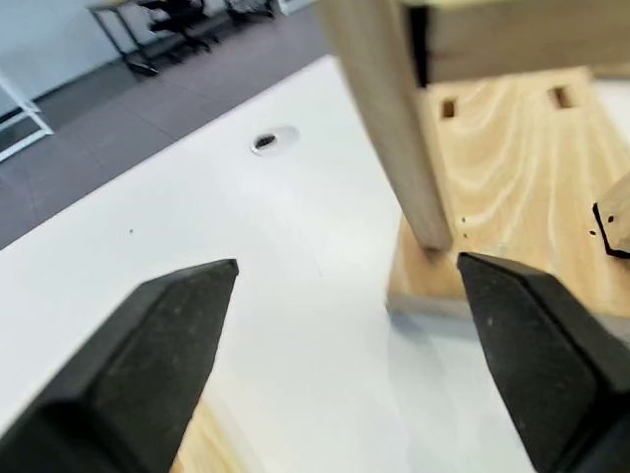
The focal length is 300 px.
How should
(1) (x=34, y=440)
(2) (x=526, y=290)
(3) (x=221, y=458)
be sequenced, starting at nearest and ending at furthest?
(1) (x=34, y=440) < (2) (x=526, y=290) < (3) (x=221, y=458)

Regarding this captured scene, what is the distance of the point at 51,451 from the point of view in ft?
0.14

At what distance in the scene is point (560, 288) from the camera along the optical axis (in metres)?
0.06

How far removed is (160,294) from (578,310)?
86 millimetres

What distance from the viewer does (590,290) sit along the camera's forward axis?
138 mm

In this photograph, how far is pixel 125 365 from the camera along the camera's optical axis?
5.2 cm

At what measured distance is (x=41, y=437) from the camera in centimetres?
4.2

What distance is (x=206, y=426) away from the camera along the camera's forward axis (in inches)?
6.74

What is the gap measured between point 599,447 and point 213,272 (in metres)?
0.09

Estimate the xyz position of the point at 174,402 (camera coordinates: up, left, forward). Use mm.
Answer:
(-35, 30, 63)

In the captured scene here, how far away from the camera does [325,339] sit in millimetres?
194

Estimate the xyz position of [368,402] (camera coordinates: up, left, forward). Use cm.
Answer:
(-9.2, -3.0, 16.2)

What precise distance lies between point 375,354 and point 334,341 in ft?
0.09

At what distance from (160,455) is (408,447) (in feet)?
0.43

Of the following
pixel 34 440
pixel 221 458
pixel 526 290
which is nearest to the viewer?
pixel 34 440

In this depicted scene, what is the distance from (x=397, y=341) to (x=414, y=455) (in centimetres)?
5.8

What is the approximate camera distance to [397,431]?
0.15 metres

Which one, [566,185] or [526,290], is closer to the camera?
[526,290]

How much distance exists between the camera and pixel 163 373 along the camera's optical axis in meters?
0.06

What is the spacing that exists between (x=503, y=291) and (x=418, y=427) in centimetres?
11.5

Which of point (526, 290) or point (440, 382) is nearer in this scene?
point (526, 290)

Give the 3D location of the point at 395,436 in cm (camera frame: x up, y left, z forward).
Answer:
(-10.2, -4.1, 14.8)

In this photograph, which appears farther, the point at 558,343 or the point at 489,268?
the point at 489,268
